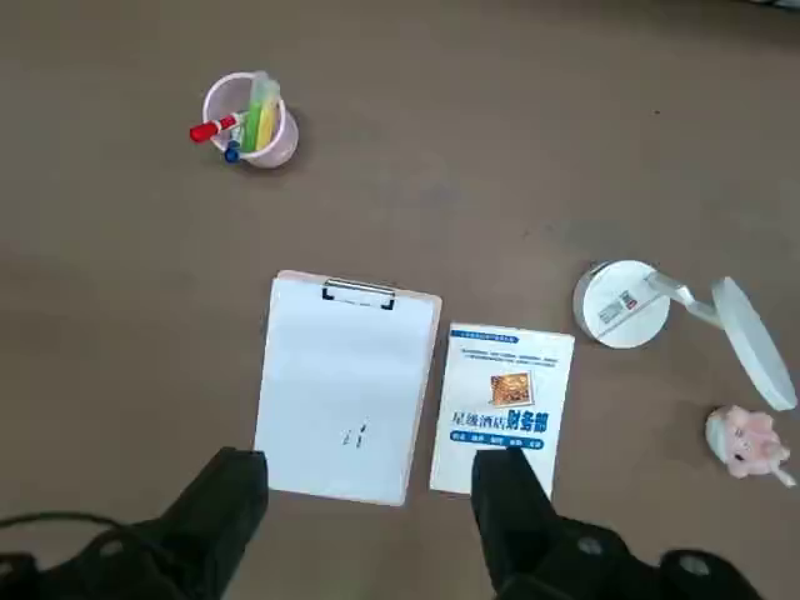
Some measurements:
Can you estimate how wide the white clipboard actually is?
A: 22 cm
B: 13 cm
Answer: A
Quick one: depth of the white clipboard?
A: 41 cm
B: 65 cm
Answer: B
